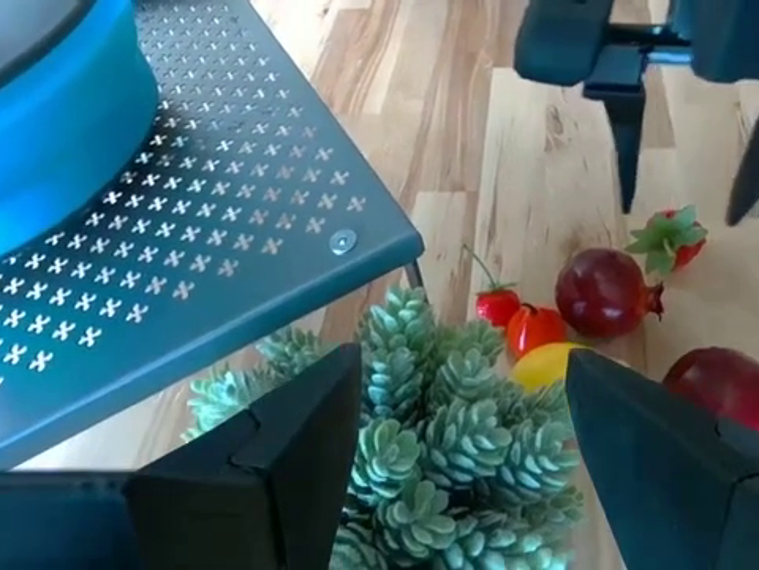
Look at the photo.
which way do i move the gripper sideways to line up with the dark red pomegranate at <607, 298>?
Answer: right
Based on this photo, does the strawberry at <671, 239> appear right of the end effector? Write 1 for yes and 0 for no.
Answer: 1
